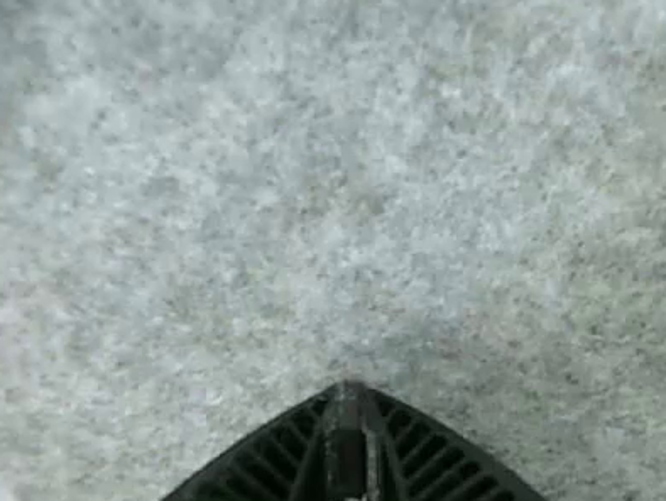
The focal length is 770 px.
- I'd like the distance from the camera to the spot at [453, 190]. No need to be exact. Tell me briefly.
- Somewhere near 4 in.
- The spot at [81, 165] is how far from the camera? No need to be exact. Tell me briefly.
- 4 in.
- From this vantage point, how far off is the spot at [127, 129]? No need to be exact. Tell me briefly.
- Roughly 4 in.
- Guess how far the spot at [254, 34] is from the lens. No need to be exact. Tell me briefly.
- 4 in from the camera.
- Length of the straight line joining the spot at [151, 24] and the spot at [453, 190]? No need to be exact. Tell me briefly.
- 2 in
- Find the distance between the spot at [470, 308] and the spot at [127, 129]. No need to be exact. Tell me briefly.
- The distance is about 2 in.
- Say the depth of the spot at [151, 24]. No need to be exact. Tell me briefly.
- I'd say 4 in.
